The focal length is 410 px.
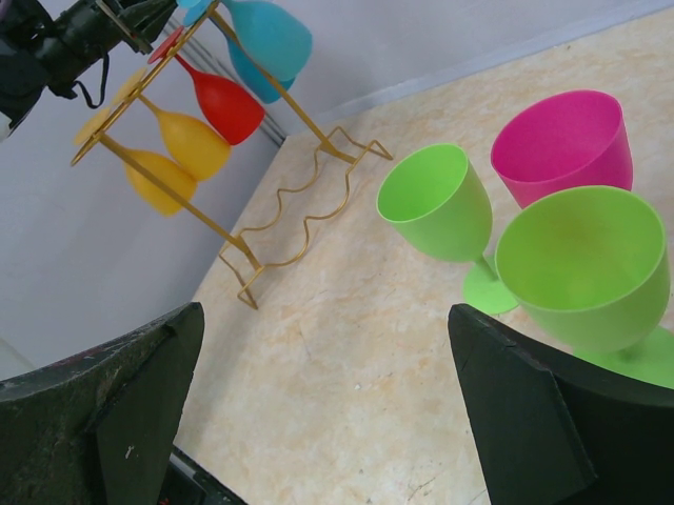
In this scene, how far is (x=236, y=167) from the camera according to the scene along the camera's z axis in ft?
3.285

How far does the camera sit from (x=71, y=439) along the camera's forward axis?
0.074 meters

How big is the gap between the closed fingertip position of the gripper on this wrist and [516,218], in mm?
163

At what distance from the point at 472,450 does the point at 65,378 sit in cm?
35.3

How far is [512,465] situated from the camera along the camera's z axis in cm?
10.0

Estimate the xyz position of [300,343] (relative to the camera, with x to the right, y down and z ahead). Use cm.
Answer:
(-5.0, 12.1, 57.1)

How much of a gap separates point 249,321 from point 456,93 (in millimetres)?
510

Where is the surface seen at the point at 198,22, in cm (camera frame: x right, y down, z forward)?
(-17.1, -28.9, 50.5)

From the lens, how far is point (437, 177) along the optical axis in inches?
14.63

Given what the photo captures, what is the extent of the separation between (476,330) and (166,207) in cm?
62.6

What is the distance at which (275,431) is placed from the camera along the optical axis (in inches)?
20.00

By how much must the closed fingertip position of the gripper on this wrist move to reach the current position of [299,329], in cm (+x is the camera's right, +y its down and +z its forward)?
(-4.9, 8.5, 44.0)

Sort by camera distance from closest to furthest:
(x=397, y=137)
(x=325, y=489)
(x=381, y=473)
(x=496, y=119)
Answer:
1. (x=381, y=473)
2. (x=325, y=489)
3. (x=496, y=119)
4. (x=397, y=137)

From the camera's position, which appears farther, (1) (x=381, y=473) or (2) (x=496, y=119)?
(2) (x=496, y=119)

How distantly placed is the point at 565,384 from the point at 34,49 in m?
0.622

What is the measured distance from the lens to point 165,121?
61.9cm

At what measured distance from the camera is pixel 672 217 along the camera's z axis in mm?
358

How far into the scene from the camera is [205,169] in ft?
2.161

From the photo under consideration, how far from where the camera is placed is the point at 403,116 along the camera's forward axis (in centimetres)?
73.9

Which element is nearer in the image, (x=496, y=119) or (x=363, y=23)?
(x=496, y=119)

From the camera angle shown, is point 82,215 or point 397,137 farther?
point 82,215

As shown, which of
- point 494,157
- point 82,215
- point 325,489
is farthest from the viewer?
point 82,215

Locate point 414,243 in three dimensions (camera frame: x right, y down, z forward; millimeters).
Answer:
(66, -10, 350)

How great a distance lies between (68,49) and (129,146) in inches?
14.24

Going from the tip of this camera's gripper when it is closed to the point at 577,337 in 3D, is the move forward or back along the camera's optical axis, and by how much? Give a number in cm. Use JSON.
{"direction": "forward", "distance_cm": 8.2}

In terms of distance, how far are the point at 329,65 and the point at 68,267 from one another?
2.097 ft

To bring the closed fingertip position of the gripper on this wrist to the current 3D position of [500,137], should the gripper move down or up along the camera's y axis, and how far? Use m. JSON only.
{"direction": "up", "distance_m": 0.109}
